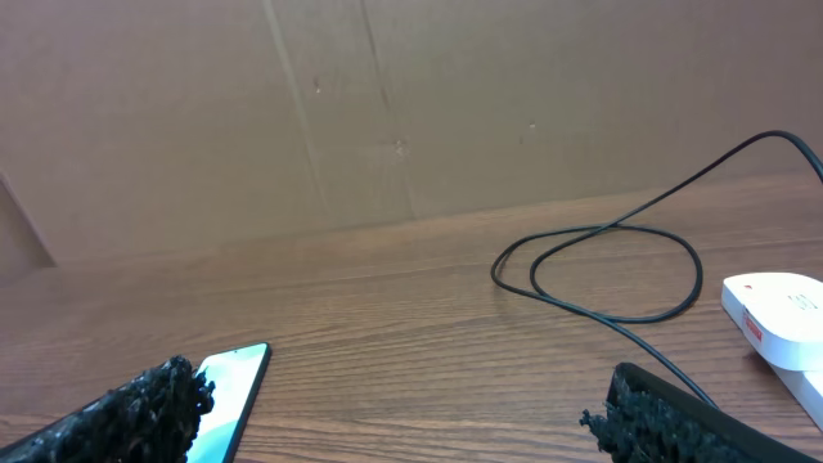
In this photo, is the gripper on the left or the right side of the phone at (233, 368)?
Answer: right
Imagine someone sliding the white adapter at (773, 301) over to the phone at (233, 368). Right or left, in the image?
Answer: left
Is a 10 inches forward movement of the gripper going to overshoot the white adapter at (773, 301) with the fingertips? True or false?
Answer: true
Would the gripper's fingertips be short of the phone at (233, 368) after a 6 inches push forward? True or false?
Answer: true
